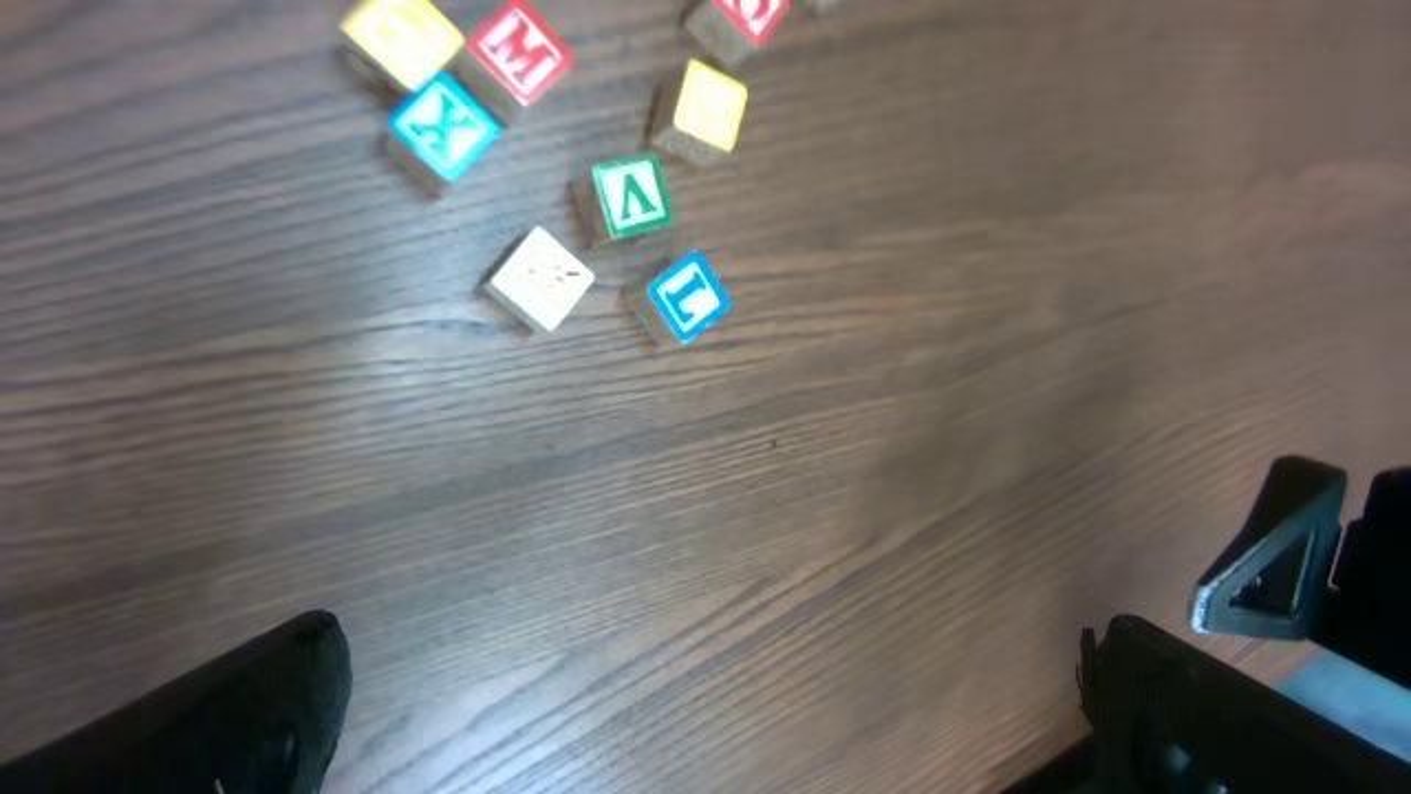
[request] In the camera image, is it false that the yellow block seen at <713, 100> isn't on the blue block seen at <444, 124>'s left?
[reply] no
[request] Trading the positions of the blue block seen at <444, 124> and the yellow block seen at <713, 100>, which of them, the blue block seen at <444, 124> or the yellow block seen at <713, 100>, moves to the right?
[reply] the blue block
